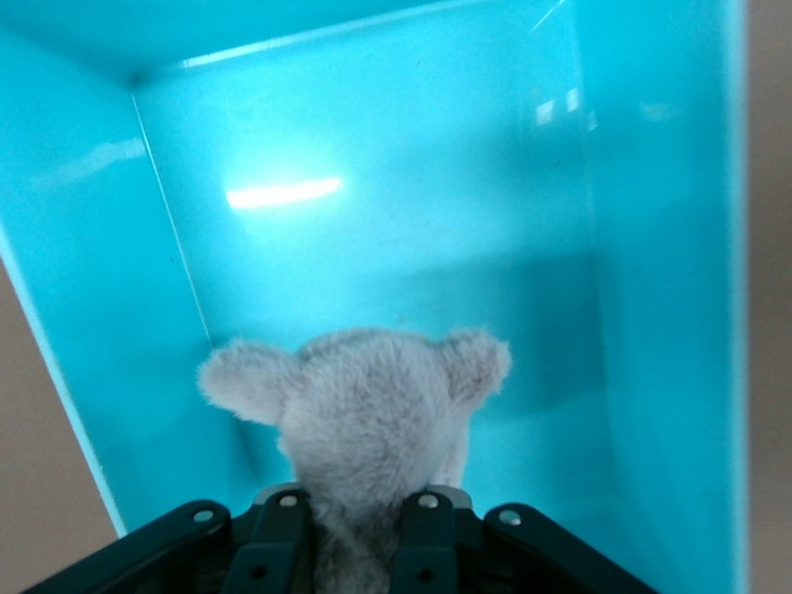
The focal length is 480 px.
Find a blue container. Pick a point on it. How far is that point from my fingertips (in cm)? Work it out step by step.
Where the fingertips would meet: pixel (369, 483), depth ≈ 16.4 cm
Blue container: pixel (285, 172), depth ≈ 24.9 cm
Ahead = object depth − fingertip depth = 24.9 − 16.4 = 8.5 cm
Right of the fingertips ≈ -4.9 cm
Down from the fingertips ≈ -13.0 cm
Straight-line distance = √(ahead² + right² + down²) = √(8.5² + (-4.9)² + (-13.0)²) = 16.3 cm
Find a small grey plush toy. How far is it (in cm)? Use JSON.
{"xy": [369, 407], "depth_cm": 12.3}
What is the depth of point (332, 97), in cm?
24.0
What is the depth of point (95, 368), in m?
0.188
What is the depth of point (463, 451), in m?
0.162
